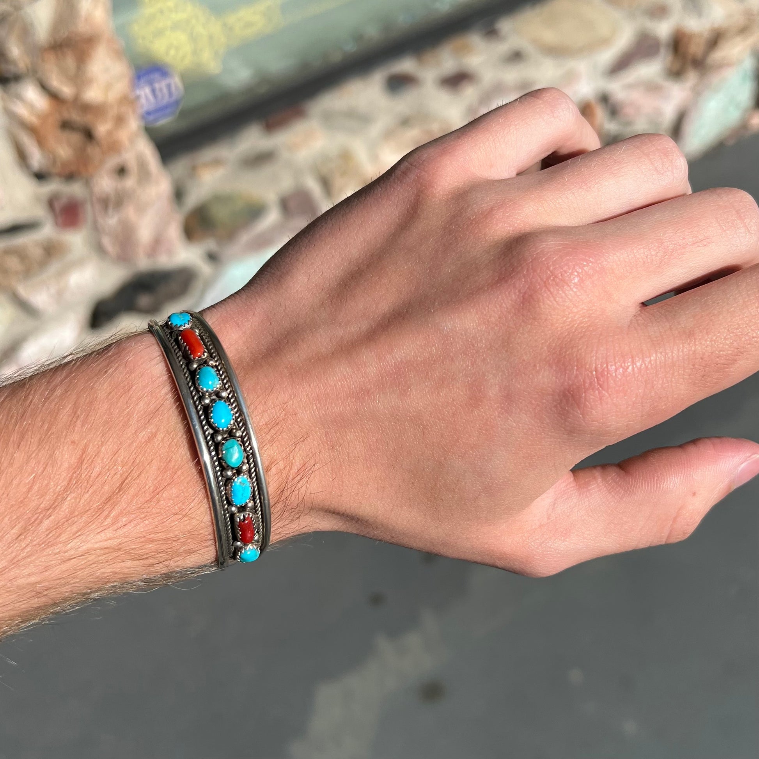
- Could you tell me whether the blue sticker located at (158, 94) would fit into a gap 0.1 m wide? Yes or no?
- Yes.
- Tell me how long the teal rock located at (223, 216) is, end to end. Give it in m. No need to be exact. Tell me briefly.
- 0.1 m end to end.
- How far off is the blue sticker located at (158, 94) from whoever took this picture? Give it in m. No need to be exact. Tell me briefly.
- Around 1.5 m.
